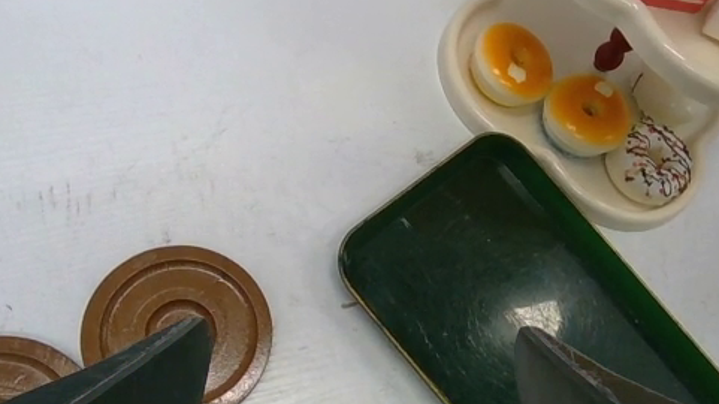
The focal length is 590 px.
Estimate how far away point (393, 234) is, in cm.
41.3
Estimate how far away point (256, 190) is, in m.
0.40
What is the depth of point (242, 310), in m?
0.36
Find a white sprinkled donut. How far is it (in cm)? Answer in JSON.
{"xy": [649, 168], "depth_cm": 45.2}
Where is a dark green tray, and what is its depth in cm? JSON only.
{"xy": [480, 253], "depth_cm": 42.7}
